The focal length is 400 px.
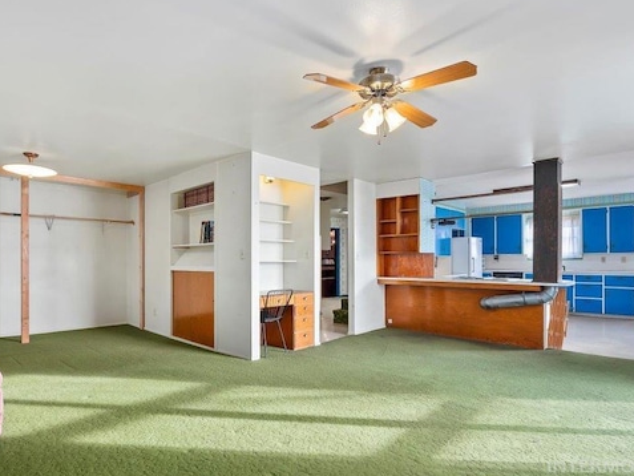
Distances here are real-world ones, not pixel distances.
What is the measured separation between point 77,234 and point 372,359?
537cm

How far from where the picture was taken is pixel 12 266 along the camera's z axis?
228 inches

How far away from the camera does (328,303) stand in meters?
10.2

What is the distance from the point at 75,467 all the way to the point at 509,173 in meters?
7.03

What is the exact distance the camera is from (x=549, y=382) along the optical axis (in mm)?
3998

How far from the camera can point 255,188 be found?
4.85 meters

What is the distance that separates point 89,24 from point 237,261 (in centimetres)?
312

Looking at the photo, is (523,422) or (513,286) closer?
(523,422)

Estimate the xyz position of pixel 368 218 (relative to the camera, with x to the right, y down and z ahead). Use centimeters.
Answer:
(87, -32, 693)

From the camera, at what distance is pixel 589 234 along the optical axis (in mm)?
9193

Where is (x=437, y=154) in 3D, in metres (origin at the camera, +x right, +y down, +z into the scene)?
(1.54, -1.06, 5.30)

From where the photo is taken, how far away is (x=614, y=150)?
5191mm

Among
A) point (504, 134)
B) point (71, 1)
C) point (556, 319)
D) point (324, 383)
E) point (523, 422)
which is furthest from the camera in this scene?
point (556, 319)

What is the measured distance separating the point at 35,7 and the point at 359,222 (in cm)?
525

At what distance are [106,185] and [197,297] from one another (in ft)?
8.39

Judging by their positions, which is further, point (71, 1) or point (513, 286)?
point (513, 286)

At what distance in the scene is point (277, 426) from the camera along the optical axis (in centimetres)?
279

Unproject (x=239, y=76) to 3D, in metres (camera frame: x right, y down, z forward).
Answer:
(-0.56, -1.15, 2.85)

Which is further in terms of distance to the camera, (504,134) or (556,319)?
(556,319)

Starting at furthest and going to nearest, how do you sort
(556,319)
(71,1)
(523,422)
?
(556,319) > (523,422) > (71,1)

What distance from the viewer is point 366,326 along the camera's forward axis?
656cm

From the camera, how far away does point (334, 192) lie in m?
7.58

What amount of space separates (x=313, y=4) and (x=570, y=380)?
13.5 ft
